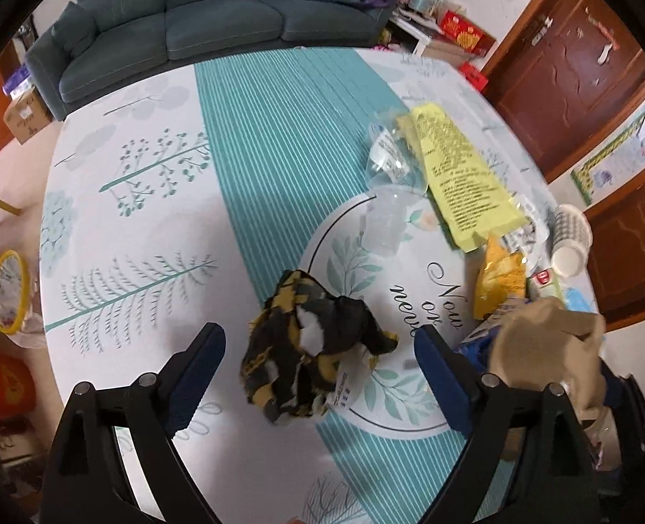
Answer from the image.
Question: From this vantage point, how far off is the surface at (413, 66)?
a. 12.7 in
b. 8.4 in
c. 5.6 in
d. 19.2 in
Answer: a

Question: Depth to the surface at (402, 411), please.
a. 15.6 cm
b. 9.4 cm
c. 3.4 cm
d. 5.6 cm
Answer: a

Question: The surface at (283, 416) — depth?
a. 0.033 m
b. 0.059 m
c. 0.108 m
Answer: c

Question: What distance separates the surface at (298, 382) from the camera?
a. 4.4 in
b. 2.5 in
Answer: a

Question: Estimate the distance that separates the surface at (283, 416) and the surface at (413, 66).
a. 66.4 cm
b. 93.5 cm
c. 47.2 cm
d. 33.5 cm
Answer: c

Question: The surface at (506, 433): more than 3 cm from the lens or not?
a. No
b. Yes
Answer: b

